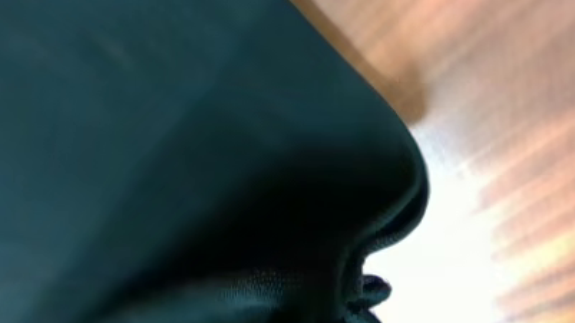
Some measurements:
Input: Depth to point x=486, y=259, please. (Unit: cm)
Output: 14.6
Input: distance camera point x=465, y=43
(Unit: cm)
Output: 10.8
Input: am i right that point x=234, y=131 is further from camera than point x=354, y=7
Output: Yes.
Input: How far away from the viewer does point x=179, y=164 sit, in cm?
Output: 14.8
